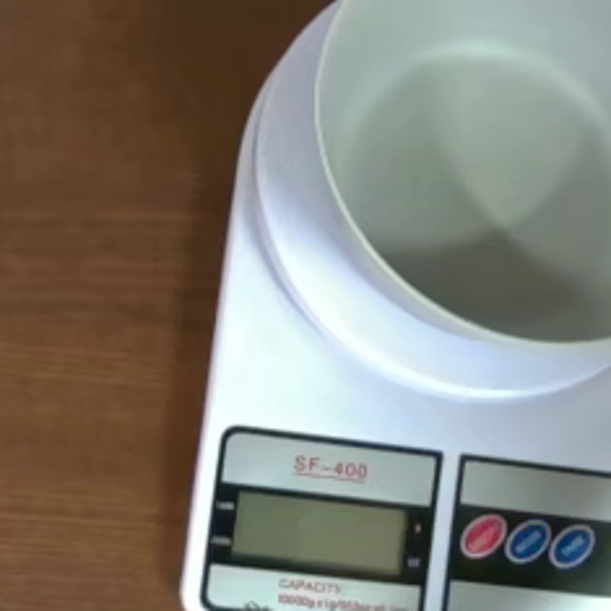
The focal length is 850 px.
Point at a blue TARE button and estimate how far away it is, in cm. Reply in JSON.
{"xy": [526, 542], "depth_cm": 26.3}
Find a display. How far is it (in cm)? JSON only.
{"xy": [308, 531], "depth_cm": 25.6}
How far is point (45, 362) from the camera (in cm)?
27.3
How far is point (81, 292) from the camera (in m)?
0.278
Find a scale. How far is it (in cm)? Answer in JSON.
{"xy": [435, 503], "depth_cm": 26.1}
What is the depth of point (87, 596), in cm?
26.2
